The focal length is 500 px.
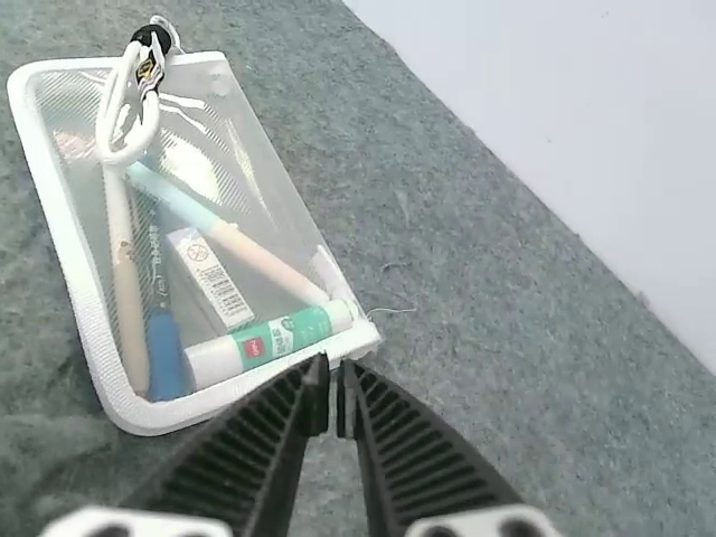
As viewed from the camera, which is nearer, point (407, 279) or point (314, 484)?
point (314, 484)

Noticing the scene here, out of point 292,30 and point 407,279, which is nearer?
point 407,279

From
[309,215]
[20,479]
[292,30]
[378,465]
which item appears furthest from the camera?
[292,30]

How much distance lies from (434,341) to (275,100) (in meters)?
0.203

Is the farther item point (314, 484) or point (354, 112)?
point (354, 112)

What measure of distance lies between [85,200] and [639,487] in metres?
0.360

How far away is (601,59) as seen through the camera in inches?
13.41

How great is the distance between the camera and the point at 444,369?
29.7cm

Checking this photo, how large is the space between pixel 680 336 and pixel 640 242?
83 millimetres

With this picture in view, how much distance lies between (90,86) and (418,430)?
1.009 ft

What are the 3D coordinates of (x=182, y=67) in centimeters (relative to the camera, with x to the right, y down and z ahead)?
(-12.6, -13.7, 34.4)

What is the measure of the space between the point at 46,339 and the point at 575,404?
294mm

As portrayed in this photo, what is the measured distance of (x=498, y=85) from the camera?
0.402 metres

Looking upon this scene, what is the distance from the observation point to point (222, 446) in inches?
3.66

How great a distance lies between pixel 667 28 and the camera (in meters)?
0.305

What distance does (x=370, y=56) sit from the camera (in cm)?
43.0

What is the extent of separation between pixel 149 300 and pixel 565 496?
0.249 meters

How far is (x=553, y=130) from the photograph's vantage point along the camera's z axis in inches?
15.29

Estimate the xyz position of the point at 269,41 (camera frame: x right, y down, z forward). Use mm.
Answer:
(-77, -175, 389)

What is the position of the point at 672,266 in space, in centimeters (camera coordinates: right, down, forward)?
(22.7, -0.2, 37.8)

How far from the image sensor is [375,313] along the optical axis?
0.298 m

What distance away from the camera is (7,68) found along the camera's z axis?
0.942ft

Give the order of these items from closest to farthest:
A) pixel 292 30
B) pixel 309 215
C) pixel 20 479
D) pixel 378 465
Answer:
pixel 378 465
pixel 20 479
pixel 309 215
pixel 292 30
